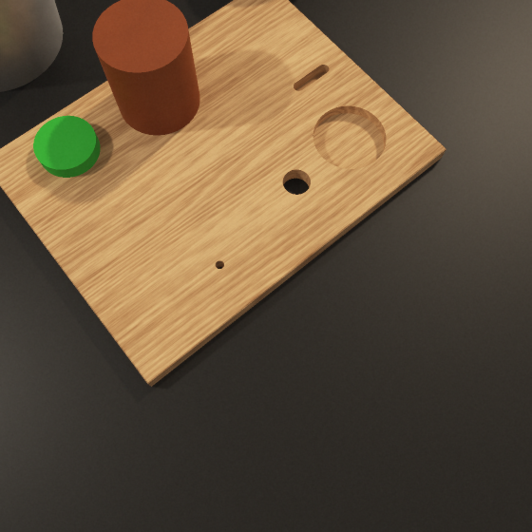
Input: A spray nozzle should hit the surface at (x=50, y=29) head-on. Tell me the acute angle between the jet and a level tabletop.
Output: 5°
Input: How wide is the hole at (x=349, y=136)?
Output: 4 cm
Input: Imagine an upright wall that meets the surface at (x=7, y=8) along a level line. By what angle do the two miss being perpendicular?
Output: 85°
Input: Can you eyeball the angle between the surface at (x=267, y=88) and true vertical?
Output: 90°
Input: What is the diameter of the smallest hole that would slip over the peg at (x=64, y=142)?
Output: 3 cm
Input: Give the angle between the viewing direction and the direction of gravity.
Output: 20°
